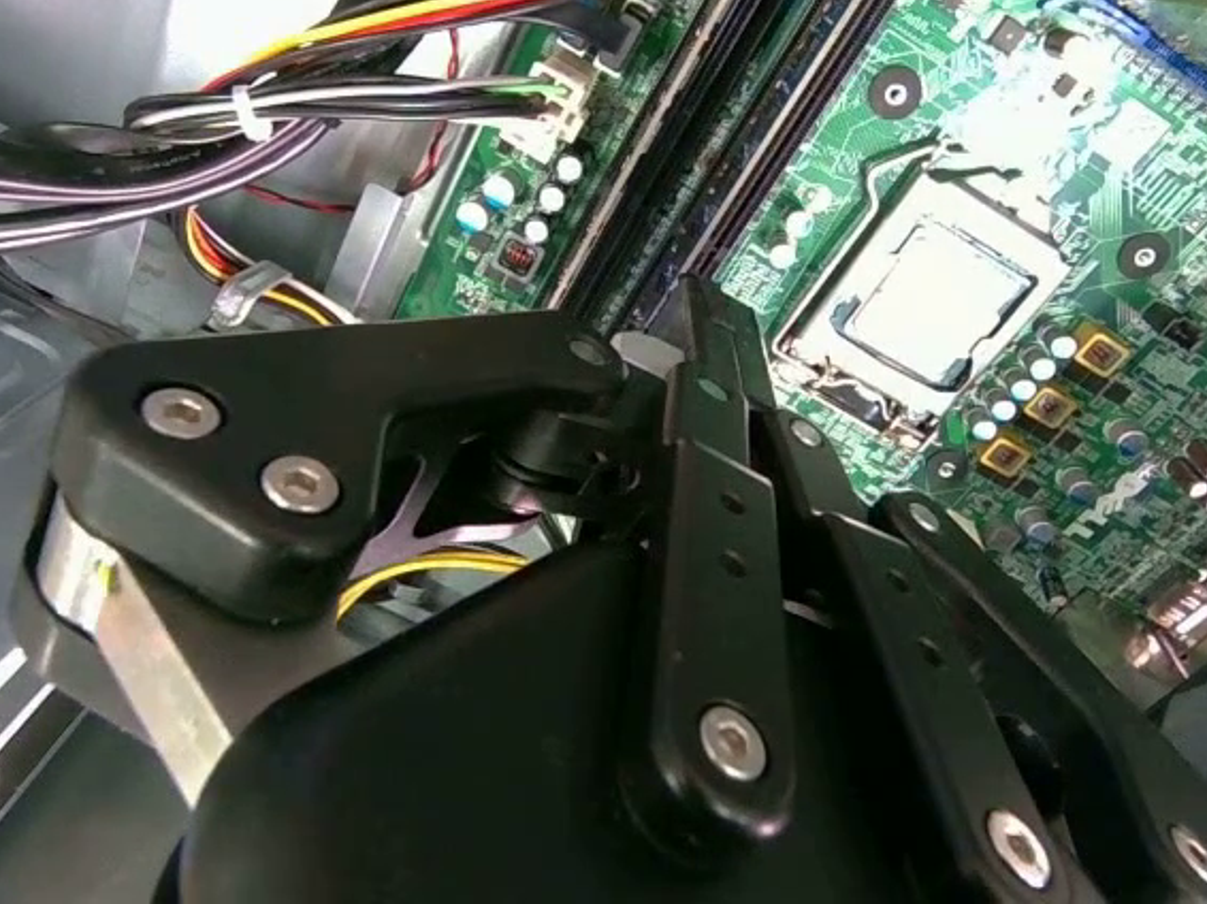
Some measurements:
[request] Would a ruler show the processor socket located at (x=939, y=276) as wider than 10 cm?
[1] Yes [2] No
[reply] 2
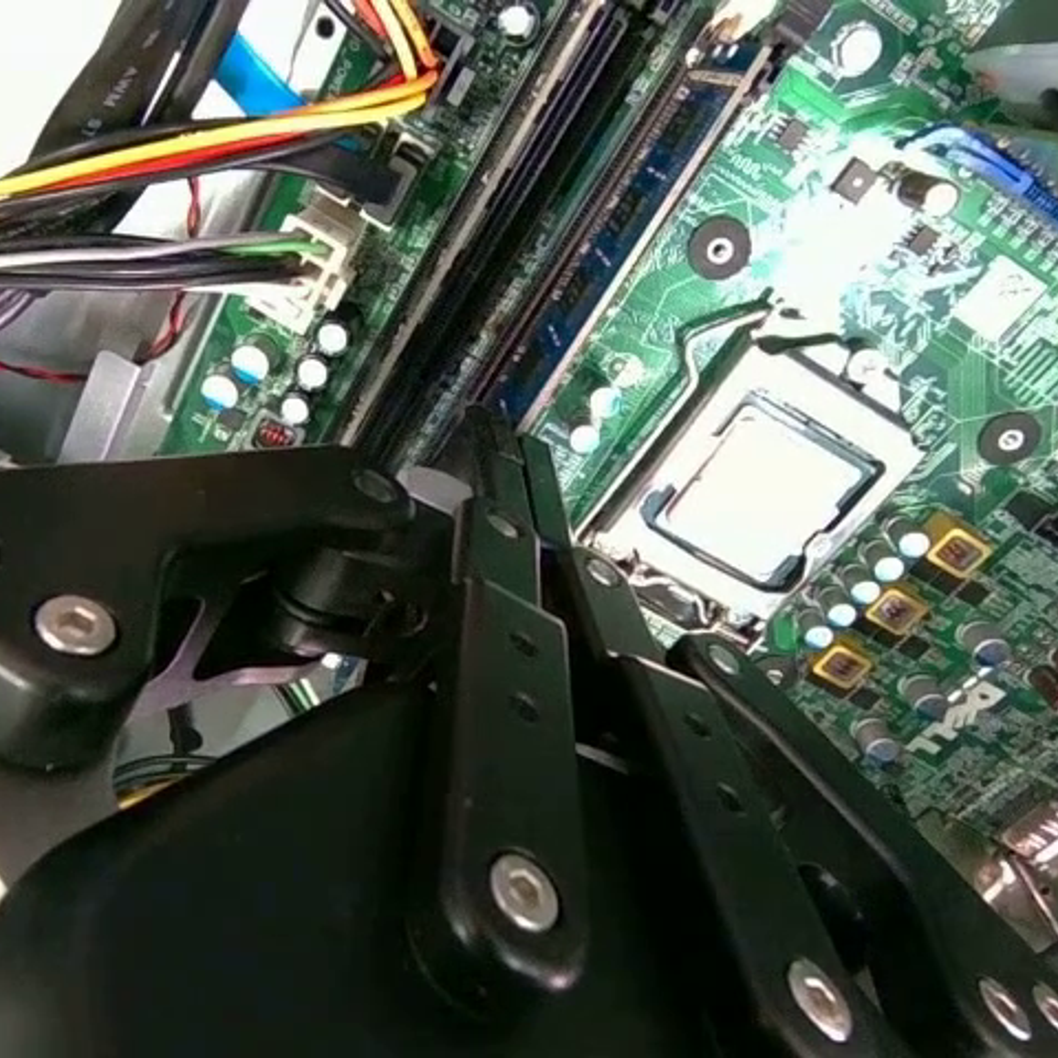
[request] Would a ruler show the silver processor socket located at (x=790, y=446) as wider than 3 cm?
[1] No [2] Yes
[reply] 2
